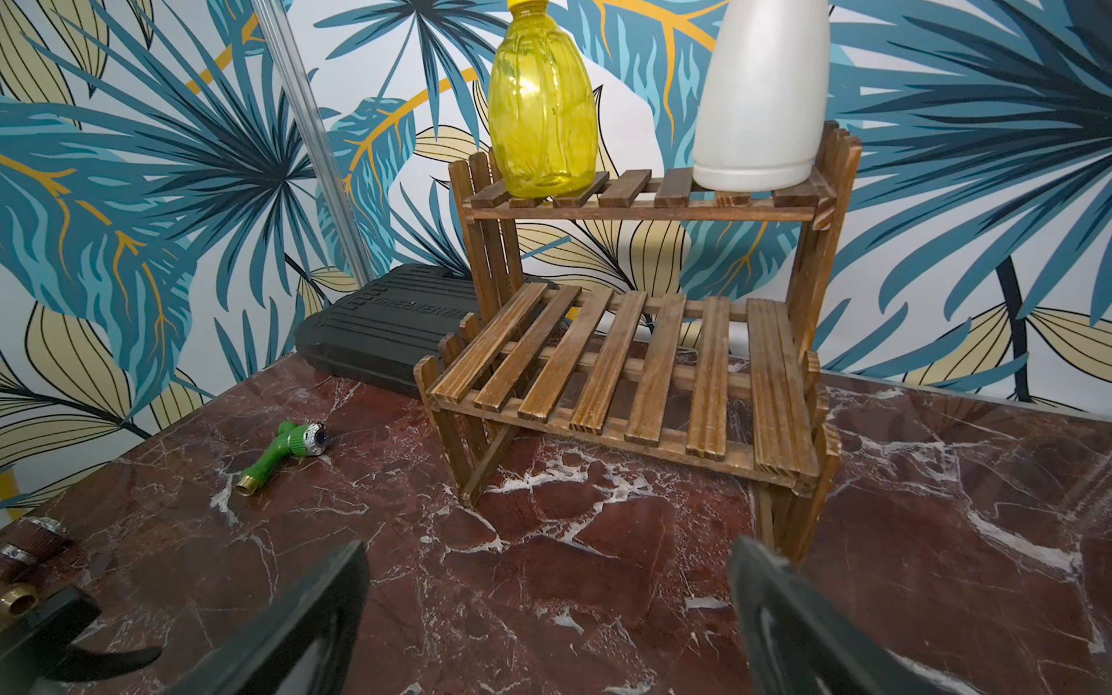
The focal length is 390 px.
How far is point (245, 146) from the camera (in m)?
0.681
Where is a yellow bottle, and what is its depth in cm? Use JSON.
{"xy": [542, 114], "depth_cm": 29.6}
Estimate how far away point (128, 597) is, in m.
0.377
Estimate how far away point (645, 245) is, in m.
0.597
